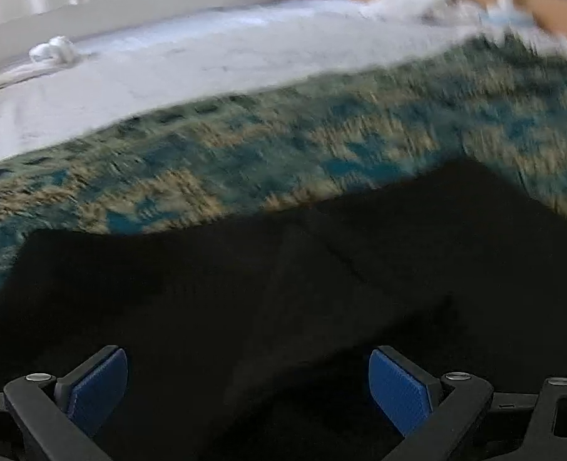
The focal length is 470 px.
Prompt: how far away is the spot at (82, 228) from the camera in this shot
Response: 355mm

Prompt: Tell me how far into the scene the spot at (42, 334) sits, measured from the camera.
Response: 231mm

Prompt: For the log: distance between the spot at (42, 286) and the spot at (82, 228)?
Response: 111mm

